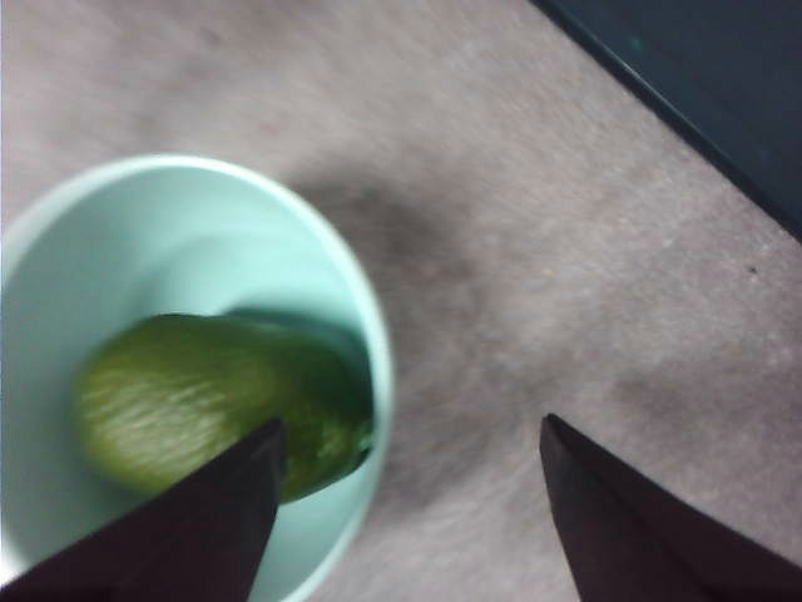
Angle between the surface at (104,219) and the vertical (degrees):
17
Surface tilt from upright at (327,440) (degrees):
42
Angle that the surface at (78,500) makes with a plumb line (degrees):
21
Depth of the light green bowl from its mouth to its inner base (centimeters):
4.9
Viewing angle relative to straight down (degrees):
14
